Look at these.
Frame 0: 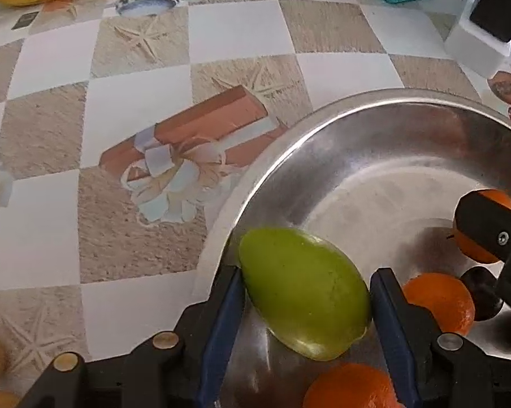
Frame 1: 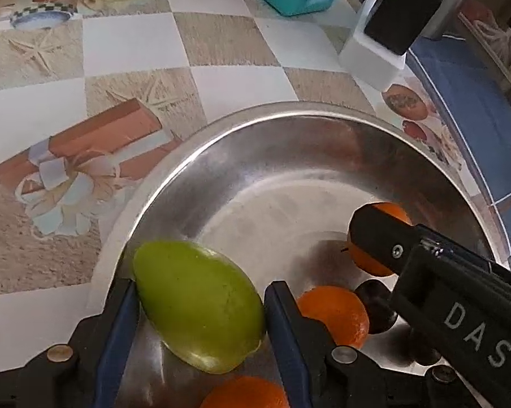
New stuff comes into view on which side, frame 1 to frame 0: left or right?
left
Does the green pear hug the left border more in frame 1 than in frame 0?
yes
